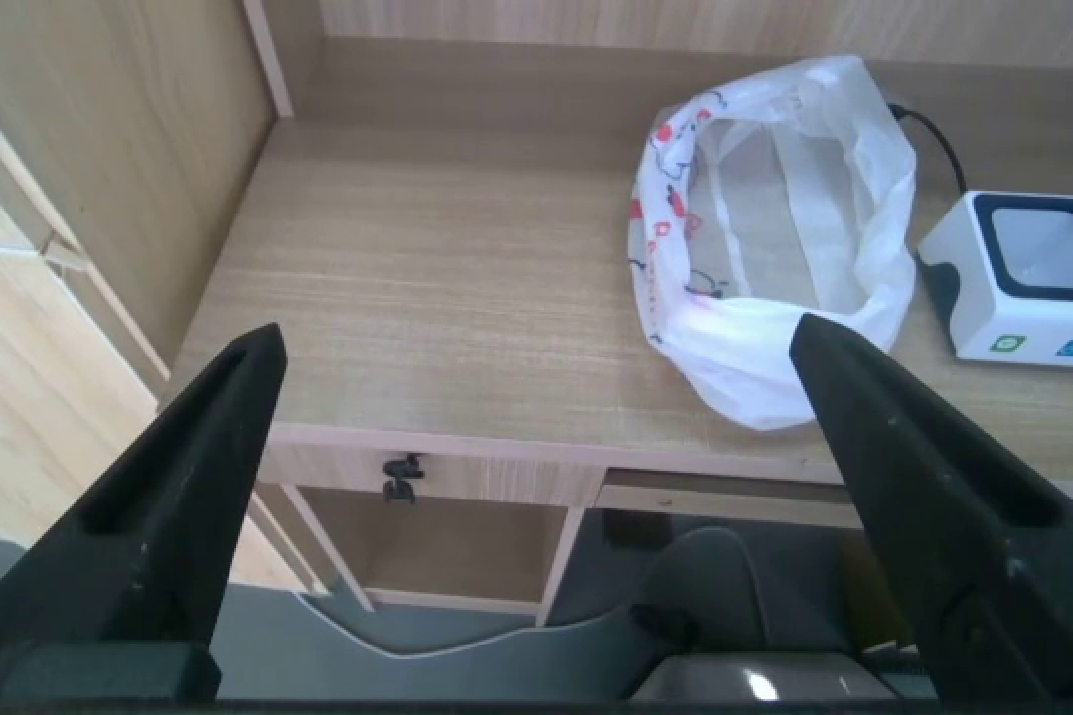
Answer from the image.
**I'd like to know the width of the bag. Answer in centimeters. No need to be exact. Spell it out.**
twenty-one centimetres

